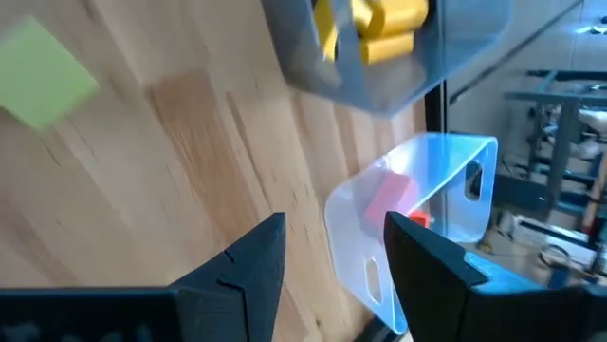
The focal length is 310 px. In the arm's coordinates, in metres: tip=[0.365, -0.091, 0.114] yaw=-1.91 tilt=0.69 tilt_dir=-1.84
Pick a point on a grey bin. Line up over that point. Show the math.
Grey bin: at (344, 84)
Spot straight below the gripper: (204, 154)
Offset right in the image ~ 0.062 m
Offset up in the image ~ 0.045 m
Image right, in the arm's axes = (cos(yaw), sin(yaw)) = (cos(-1.91), sin(-1.91)) = (-0.333, -0.943)
Image up, in the arm's axes = (-sin(yaw), cos(yaw)) = (0.943, -0.333)
Move = offset right * image right + offset up * image up = 0.062 * (-0.333, -0.943) + 0.045 * (0.943, -0.333) = (0.022, -0.073) m
New position = tip + move = (0.365, -0.091) + (0.022, -0.073) = (0.387, -0.164) m
Length of the move = sqrt(0.022**2 + (-0.073)**2) = 0.076 m
Lined up before the move (within 0.02 m)? 0.076 >= 0.02, so no
